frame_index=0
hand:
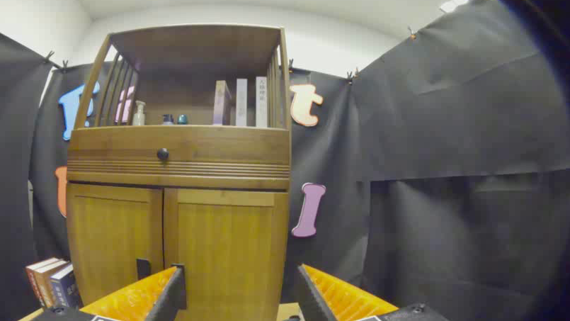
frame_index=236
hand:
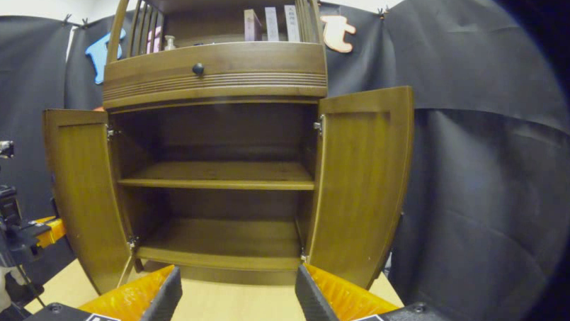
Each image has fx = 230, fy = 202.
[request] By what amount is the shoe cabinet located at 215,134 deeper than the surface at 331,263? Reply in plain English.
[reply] Roughly 0.34 m.
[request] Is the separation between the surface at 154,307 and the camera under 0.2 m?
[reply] yes
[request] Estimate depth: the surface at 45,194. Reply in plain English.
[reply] The camera is 0.45 m from the surface at 45,194.
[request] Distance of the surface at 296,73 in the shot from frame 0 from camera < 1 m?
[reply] no
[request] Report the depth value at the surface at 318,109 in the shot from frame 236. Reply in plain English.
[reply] Maybe 0.48 m.
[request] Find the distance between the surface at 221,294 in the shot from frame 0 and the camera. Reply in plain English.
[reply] Roughly 0.42 m.
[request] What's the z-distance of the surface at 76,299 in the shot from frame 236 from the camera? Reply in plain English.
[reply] I'd say 0.31 m.
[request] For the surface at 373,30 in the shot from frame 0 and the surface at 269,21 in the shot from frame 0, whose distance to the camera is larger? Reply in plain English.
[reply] I'd go with the surface at 373,30 in the shot from frame 0.
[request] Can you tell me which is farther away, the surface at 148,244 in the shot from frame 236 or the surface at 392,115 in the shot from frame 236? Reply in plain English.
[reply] I think the surface at 148,244 in the shot from frame 236.
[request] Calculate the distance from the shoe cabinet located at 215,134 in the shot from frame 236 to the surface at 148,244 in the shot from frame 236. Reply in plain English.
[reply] Roughly 0.48 m in a straight line.
